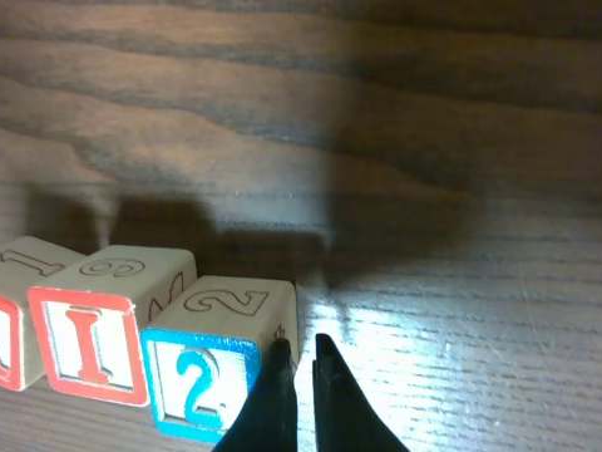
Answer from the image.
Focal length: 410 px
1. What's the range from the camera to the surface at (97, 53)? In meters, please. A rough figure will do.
about 0.11 m
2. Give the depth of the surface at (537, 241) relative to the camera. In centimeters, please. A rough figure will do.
about 10 cm
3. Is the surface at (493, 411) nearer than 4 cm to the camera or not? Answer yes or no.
no
